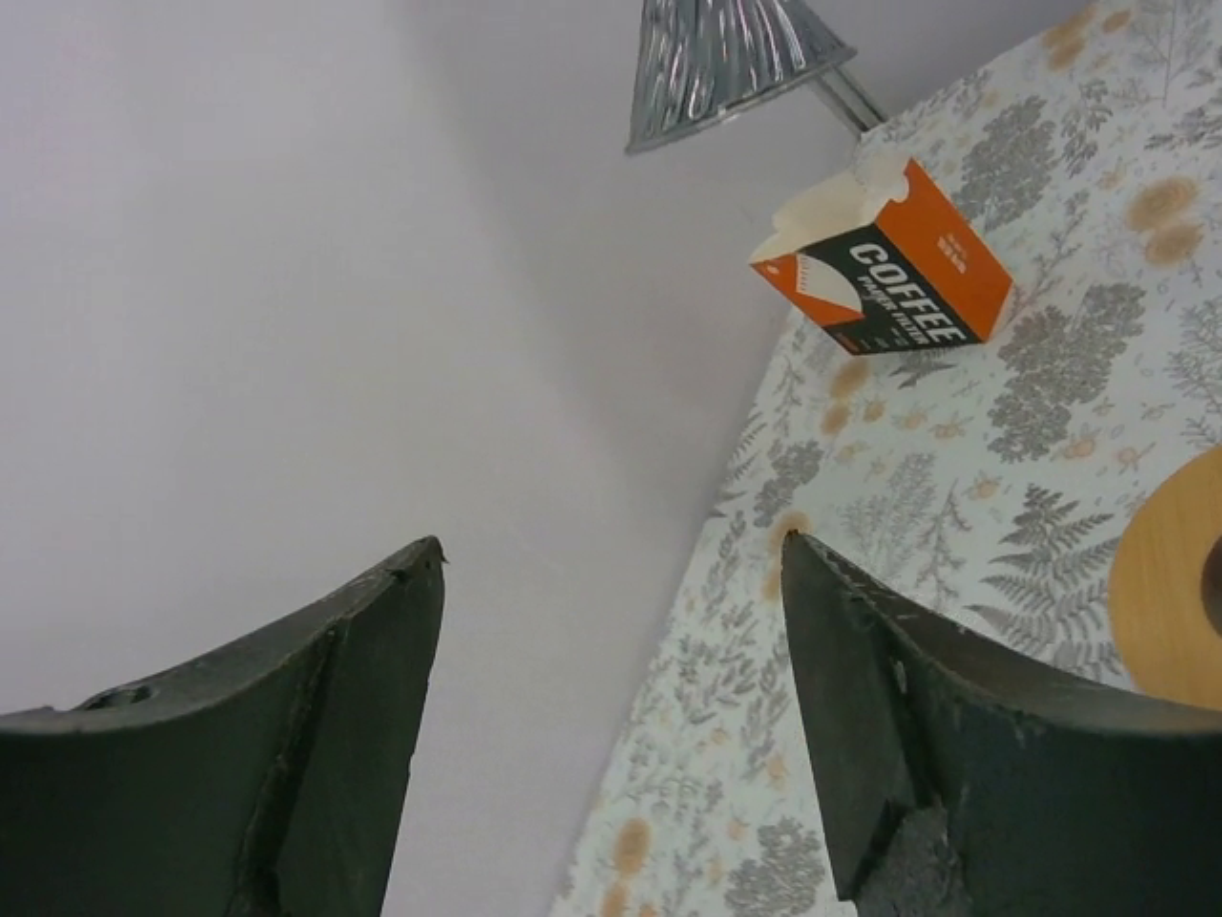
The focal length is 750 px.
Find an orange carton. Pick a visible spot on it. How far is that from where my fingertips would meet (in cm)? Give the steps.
Where the fingertips would meet: pixel (612, 559), depth ≈ 14.9 cm
Orange carton: pixel (871, 253), depth ≈ 50.1 cm
Ahead = object depth − fingertip depth = 50.1 − 14.9 = 35.2 cm
Right of the fingertips ≈ 17.0 cm
Down from the fingertips ≈ -15.9 cm
Distance = √(ahead² + right² + down²) = √(35.2² + 17.0² + (-15.9)²) = 42.2 cm
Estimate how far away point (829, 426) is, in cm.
61.7
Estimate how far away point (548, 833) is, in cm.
59.1
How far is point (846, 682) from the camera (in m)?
0.108
